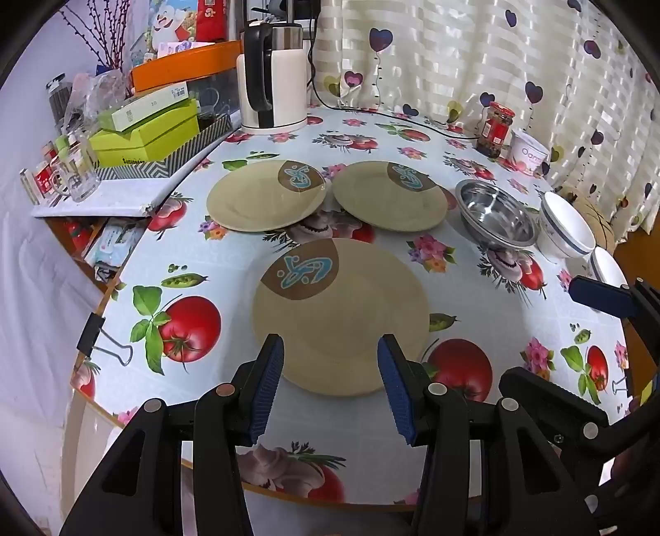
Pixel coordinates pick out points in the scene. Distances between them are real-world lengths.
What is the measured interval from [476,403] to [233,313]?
0.647 ft

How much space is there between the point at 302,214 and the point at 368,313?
0.428 ft

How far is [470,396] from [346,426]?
10.6 cm

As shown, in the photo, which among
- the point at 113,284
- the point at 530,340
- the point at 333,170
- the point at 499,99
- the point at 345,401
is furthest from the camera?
the point at 499,99

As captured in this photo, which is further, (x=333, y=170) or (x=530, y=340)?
(x=333, y=170)

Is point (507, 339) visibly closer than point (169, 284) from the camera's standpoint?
Yes

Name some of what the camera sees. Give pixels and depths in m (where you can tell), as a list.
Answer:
- steel bowl [497, 214]: 0.290 m
- red-lidded jar [495, 130]: 0.404 m
- yogurt tub [528, 152]: 0.399 m
- binder clip [93, 334]
- shelf [148, 196]: 0.321 m

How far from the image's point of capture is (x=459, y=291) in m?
0.23

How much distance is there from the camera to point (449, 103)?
1.623 ft

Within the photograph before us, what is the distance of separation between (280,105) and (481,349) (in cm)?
49.2

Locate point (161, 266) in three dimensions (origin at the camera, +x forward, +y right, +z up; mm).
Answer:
(239, -186, 12)

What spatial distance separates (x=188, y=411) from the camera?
0.07 meters

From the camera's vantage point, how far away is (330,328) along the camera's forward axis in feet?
0.67

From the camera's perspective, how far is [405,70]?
1.416 feet

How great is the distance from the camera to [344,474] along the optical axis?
5.44 inches

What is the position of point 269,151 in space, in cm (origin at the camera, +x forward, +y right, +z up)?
(38.7, -10.1, 21.5)

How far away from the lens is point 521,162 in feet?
1.41

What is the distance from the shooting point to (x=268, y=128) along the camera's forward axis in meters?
0.42
